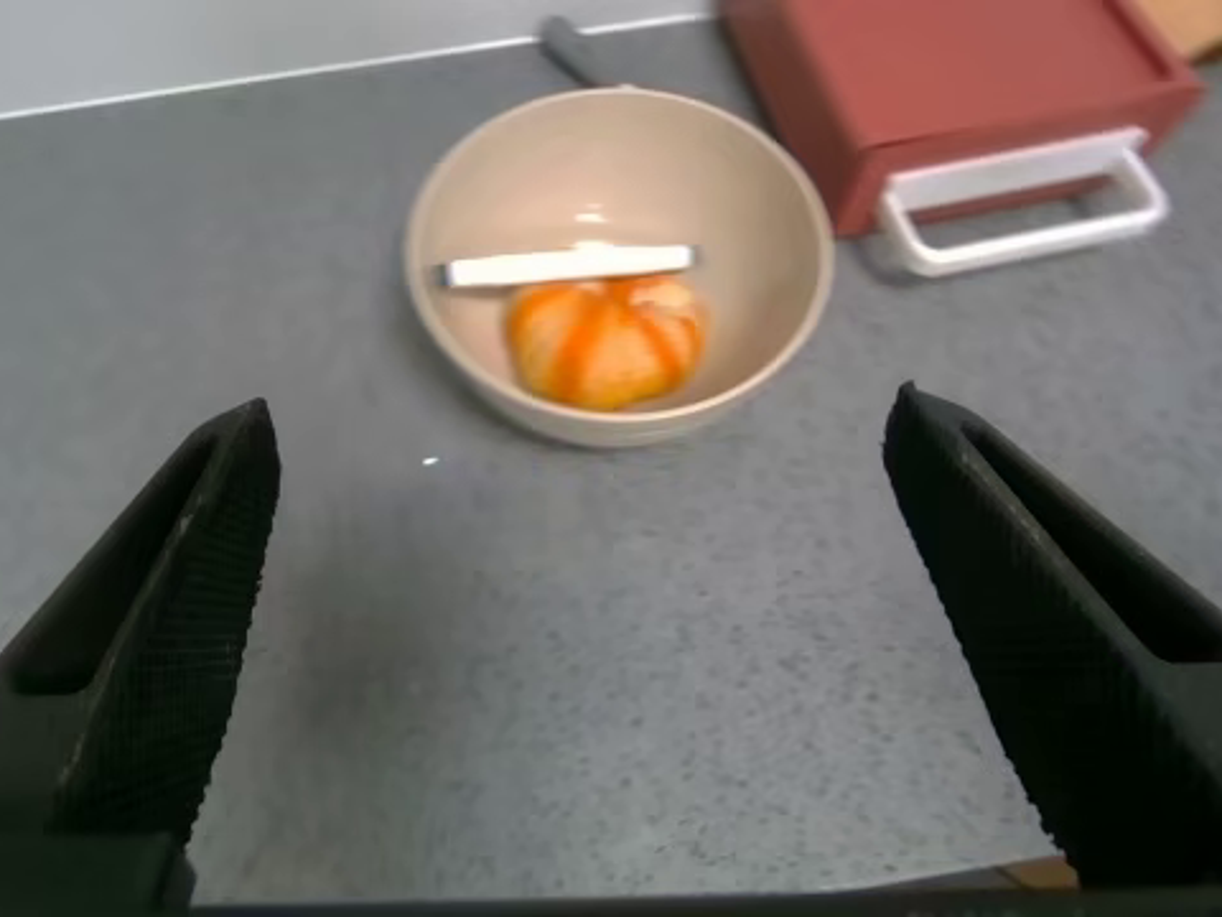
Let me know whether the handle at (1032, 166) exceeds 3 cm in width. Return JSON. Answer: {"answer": true}
